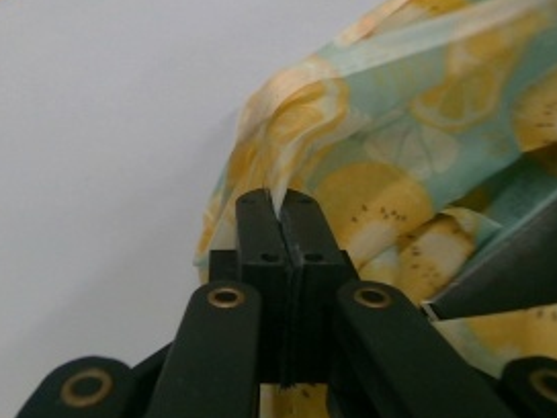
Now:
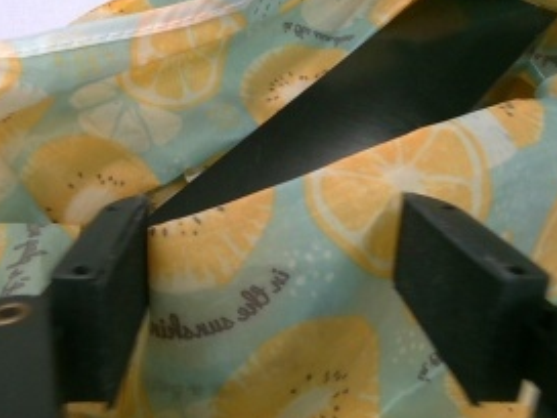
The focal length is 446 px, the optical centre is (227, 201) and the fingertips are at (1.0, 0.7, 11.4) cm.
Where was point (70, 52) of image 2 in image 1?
[388, 66]
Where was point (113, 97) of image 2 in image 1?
[399, 117]
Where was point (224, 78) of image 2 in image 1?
[504, 95]
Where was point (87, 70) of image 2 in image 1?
[405, 87]
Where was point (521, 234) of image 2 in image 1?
out of view
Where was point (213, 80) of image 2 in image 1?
[494, 98]
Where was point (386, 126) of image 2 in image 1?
out of view
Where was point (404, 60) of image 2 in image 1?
out of view
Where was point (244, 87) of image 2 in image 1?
[520, 106]
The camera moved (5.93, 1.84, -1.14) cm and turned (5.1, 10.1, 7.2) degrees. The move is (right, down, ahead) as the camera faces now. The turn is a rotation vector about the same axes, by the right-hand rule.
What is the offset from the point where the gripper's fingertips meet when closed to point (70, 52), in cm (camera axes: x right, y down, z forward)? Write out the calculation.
In image 1: (388, 66)
Lens distortion: small
Without the rotation = (388, 66) rotated by (-5.1, -10.1, -7.2) degrees = (287, 100)
Shift in x = 287 − 70 = 217 px
Pixels from centre = 287 − 227 = 60 px
Depth = (focal length × move right − pixels from centre × move ahead) / shift = (446 × 5.93 − 60 × (-1.14)) / 217 = (2644.78 − (-68.4)) / 217 = 2713.18 / 217 = 12.5 cm
Right of the camera = (x − centre x) × depth / focal length = (70 − 227) × 12.5 / 446 = -4.4 cm
Down from the camera = (y − centre y) × depth / focal length = (52 − 201) × 12.5 / 446 = -4.2 cm
Offset = (right, down, depth) − fingertips = (-4.4, -4.2, 12.5) − (1.0, 0.7, 11.4) = (-5.4, -4.9, 1.1) cm
Between the fingers? no
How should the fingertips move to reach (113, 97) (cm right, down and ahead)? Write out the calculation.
In image 1: (399, 117)
Lens distortion: small
Without the rotation = (399, 117) rotated by (-5.1, -10.1, -7.2) degrees = (304, 146)
Shift in x = 304 − 113 = 191 px
Pixels from centre = 304 − 227 = 77 px
Depth = (focal length × move right − pixels from centre × move ahead) / shift = (446 × 5.93 − 77 × (-1.14)) / 191 = (2644.78 − (-87.78)) / 191 = 2732.56 / 191 = 14.3 cm
Right of the camera = (x − centre x) × depth / focal length = (113 − 227) × 14.3 / 446 = -3.7 cm
Down from the camera = (y − centre y) × depth / focal length = (97 − 201) × 14.3 / 446 = -3.3 cm
Offset = (right, down, depth) − fingertips = (-3.7, -3.3, 14.3) − (1.0, 0.7, 11.4) = (-4.7, -4.0, 2.9) cm
Between the fingers? no
